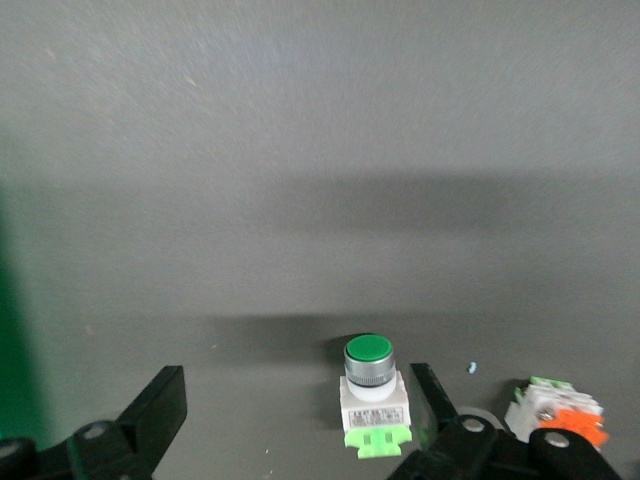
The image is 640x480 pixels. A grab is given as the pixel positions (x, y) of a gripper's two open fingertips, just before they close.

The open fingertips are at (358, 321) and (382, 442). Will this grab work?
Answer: Yes

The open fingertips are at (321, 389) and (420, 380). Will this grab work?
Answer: Yes

